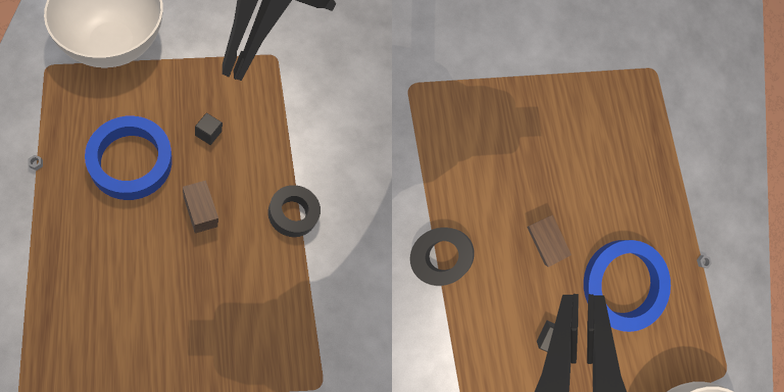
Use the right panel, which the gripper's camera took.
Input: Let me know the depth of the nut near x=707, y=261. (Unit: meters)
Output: 0.419m
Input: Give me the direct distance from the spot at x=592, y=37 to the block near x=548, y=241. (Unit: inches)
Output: 11.4in
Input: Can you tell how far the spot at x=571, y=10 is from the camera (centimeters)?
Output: 41.8cm
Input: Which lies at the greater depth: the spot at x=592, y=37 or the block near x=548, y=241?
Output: The spot at x=592, y=37
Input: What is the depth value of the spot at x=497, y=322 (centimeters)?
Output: 34.0cm
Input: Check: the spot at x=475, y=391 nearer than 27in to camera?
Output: Yes
